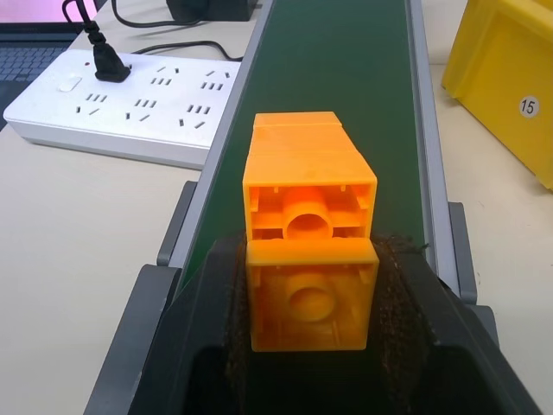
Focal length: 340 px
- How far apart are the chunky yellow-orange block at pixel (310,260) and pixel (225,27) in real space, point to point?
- ~338 millimetres
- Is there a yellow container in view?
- Yes, at the upper right.
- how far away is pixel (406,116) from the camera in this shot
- Around 152 millimetres.
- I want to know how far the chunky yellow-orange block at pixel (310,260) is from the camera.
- Looks like 82 millimetres.
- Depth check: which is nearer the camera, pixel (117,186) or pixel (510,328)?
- Pixel (510,328) is closest.
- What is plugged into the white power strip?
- A black plug with a cable is plugged into the power strip.
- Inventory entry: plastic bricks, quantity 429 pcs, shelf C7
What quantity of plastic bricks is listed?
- The listed quantity is 429 pcs.
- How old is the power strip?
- Can't tell from the photo.
